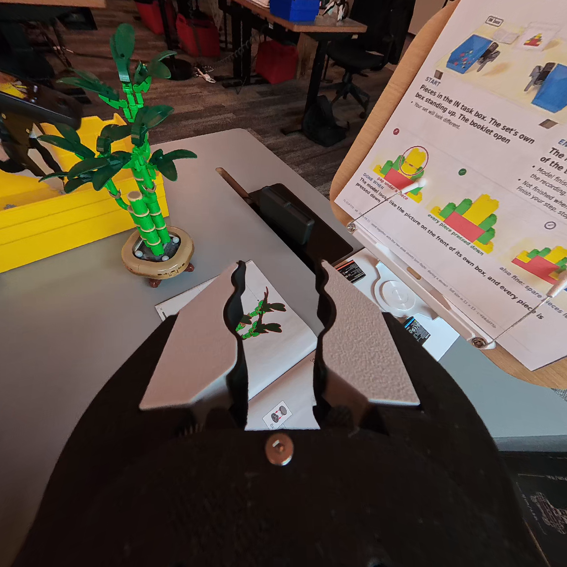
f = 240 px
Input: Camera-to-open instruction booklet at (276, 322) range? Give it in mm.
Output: 376mm
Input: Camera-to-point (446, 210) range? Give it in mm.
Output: 255mm
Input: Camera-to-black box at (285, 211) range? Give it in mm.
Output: 452mm
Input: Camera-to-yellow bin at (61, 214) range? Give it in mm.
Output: 348mm
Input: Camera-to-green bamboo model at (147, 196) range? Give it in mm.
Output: 279mm
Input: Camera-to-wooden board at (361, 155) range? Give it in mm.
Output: 306mm
